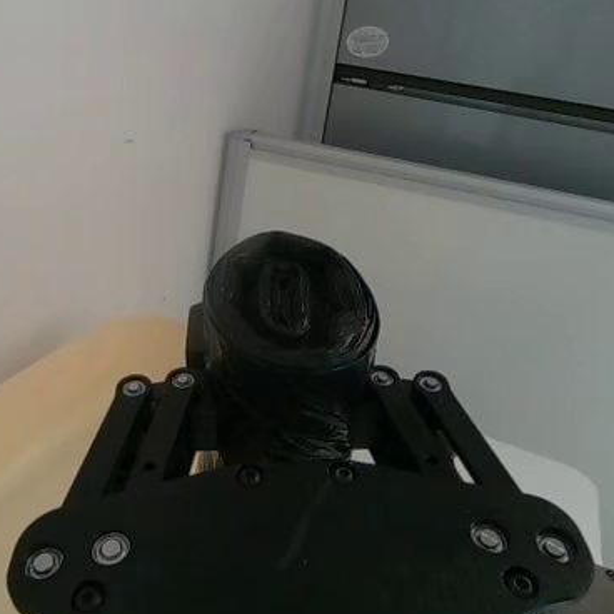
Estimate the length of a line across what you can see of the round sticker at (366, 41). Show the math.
Actual size ≈ 6.9 cm
Edge pixels: (344, 41), (387, 41)
Apparent size = 387 − 344 = 43 px
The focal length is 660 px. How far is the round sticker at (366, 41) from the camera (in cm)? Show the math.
Depth = focal length × actual size ÷ apparent size = 660 × 6.9 ÷ 43 = 105.9 cm
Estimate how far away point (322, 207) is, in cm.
80.0
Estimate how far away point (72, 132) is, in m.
0.543
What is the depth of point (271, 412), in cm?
15.4
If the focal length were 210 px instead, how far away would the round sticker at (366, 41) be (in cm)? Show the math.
Depth = focal length × actual size ÷ apparent size = 210 × 6.9 ÷ 43 = 33.7 cm
